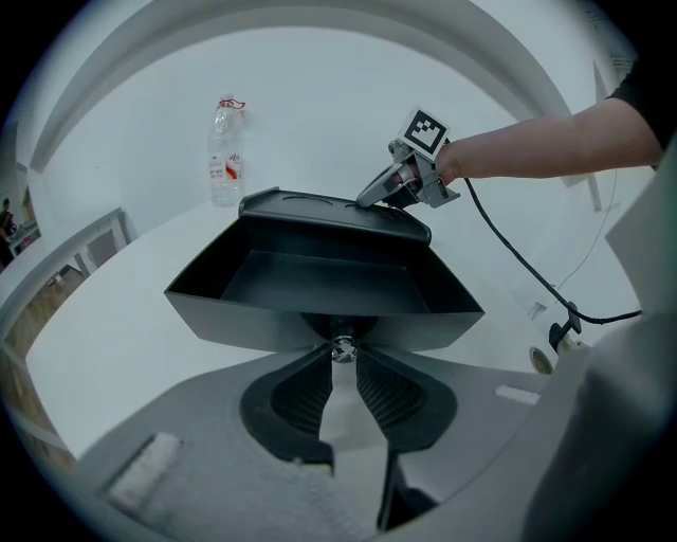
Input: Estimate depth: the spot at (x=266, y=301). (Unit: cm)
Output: That's 15.0 centimetres.
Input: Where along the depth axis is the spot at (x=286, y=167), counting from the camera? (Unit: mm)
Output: That's 402 millimetres.
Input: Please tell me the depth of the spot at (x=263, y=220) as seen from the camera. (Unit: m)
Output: I'd say 0.170 metres.
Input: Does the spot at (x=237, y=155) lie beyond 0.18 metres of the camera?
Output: yes
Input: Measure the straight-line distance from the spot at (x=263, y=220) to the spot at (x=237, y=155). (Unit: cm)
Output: About 34.1 centimetres, straight-line.
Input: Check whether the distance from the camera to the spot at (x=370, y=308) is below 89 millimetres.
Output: no
